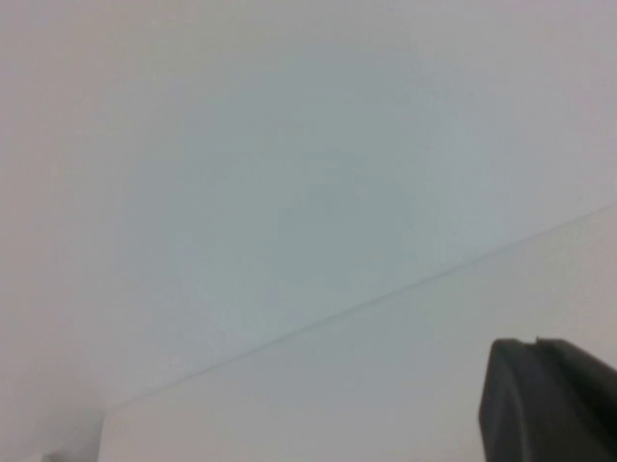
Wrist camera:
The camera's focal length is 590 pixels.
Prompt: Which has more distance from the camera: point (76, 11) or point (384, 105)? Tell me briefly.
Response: Point (384, 105), it's more distant.

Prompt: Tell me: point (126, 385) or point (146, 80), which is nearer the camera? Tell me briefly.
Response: It's point (146, 80).

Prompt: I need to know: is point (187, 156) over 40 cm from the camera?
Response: Yes.

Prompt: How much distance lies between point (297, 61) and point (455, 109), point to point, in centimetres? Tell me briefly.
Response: 15.7 cm or so.

